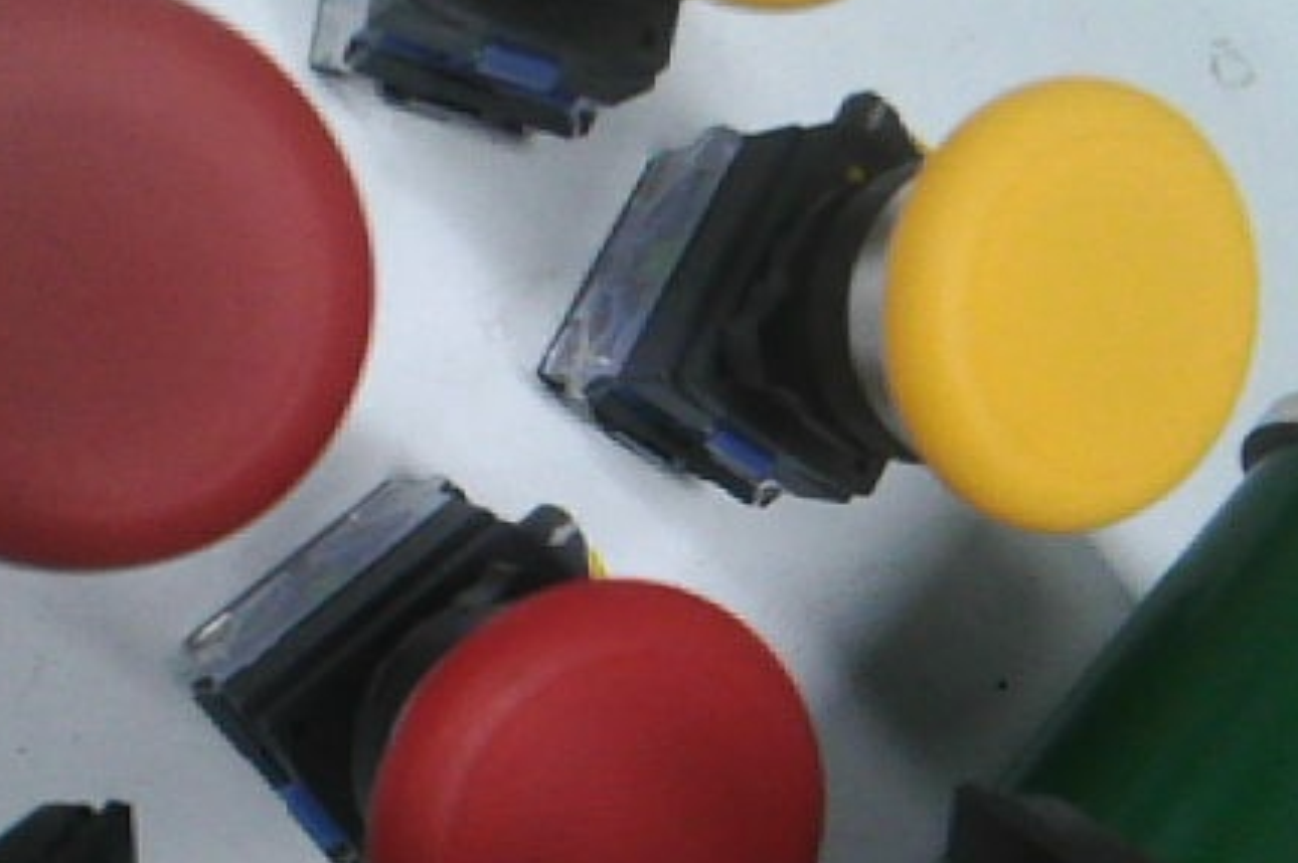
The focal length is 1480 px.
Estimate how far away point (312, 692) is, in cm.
14.4
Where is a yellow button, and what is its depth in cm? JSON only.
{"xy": [1073, 264], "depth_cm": 12.4}
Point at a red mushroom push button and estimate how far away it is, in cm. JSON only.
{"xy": [67, 261], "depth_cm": 9.4}
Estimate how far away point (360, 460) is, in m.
0.181
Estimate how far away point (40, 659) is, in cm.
16.9
